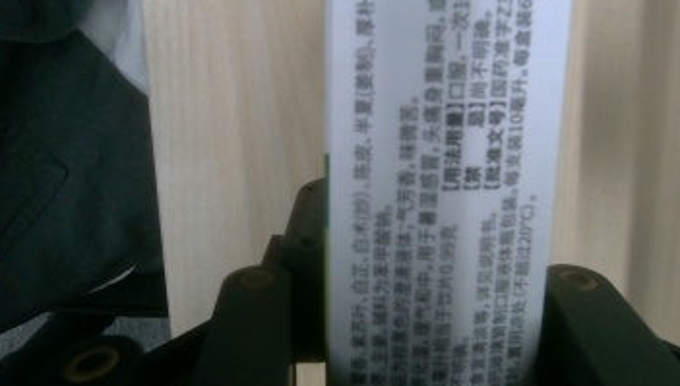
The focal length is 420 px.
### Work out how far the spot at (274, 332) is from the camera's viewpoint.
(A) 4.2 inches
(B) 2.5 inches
B

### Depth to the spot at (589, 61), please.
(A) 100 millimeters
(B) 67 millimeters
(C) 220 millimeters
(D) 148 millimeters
D

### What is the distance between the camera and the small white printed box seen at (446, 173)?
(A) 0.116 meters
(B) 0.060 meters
B

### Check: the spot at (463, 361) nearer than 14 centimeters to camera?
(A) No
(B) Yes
B

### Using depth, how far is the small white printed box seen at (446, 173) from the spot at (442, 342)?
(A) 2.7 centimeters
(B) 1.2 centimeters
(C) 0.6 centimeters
A

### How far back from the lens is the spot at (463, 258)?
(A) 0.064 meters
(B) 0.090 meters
A

